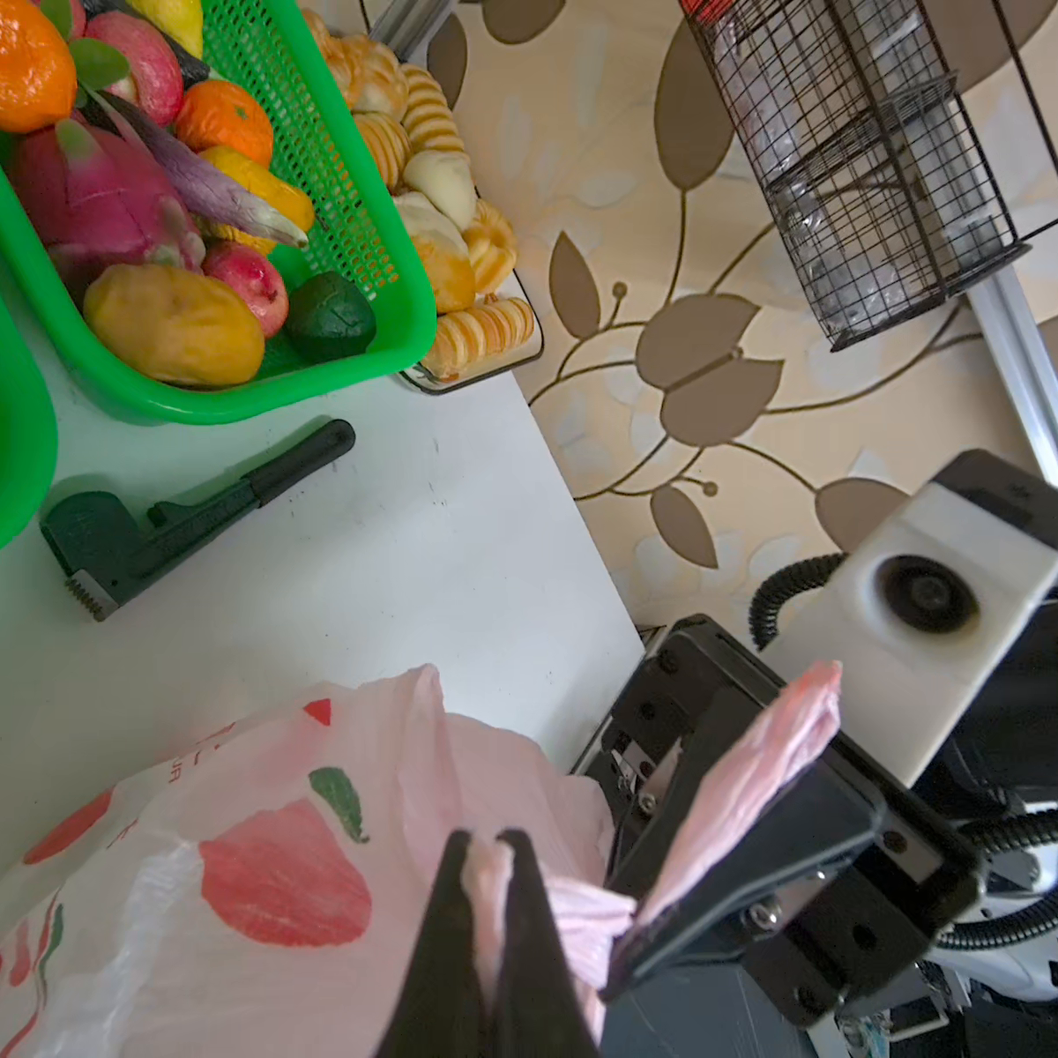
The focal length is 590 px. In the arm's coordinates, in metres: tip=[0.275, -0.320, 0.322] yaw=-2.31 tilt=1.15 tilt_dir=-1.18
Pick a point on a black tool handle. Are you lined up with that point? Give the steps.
Black tool handle: at (330, 443)
Going straight down, the gripper lands at: (45, 878)
Gap right in the image ≈ 0.100 m
Gap up in the image ≈ 0.279 m
Image right, in the arm's axes = (cos(yaw), sin(yaw)) = (cos(-2.31), sin(-2.31)) = (-0.674, -0.739)
Image up, in the arm's axes = (-sin(yaw), cos(yaw)) = (0.739, -0.674)
Move = gap right × image right + gap up × image up = 0.100 × (-0.674, -0.739) + 0.279 × (0.739, -0.674) = (0.139, -0.262) m
Goal = tip + move = (0.275, -0.320) + (0.139, -0.262) = (0.414, -0.582) m
Length of the move = √(0.139² + (-0.262)²) = 0.297 m
Lined up (within 0.02 m)? 0.297 ≥ 0.02, so no
